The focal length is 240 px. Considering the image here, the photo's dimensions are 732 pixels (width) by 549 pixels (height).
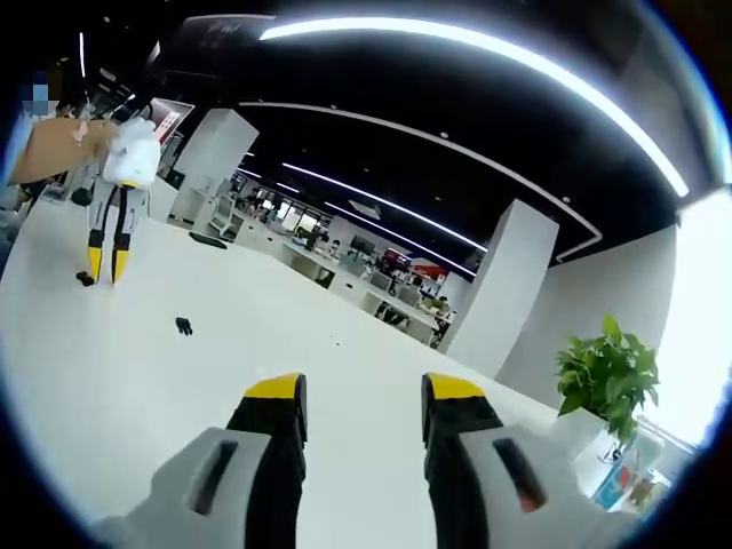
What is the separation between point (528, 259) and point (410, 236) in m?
2.140

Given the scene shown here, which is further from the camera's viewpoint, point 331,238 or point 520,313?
point 331,238

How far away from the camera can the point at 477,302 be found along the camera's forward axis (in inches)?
85.10

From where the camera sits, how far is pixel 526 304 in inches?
77.83

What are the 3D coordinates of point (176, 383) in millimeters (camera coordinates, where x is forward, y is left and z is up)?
(156, 175, -104)

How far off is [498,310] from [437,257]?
188.7 cm

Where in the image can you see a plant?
(606, 372)

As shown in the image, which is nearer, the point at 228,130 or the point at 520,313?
the point at 520,313

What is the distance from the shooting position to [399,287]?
3.779 metres

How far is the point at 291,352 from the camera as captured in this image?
0.360 m

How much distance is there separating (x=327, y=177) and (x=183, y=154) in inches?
102.31

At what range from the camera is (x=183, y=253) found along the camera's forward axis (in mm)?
462

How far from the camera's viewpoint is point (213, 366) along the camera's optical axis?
0.217 m

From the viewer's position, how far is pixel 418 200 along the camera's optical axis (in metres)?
3.616

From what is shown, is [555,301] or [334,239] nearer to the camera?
[555,301]

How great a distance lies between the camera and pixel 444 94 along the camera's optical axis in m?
1.532

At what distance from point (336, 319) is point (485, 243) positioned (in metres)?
3.588

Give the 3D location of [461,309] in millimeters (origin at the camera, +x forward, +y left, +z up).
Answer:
(2532, -1081, -419)
